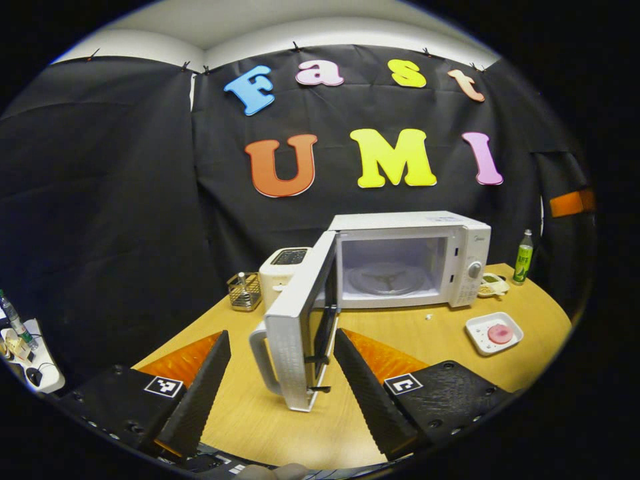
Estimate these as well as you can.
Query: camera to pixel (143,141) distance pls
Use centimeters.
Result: 52.9 cm
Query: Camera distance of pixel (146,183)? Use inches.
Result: 22.9 in
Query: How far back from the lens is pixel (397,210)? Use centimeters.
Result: 80.7 cm
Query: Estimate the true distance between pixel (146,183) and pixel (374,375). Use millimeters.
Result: 898 mm
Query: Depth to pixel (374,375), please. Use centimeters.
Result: 8.2 cm
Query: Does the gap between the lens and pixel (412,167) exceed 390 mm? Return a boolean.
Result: true
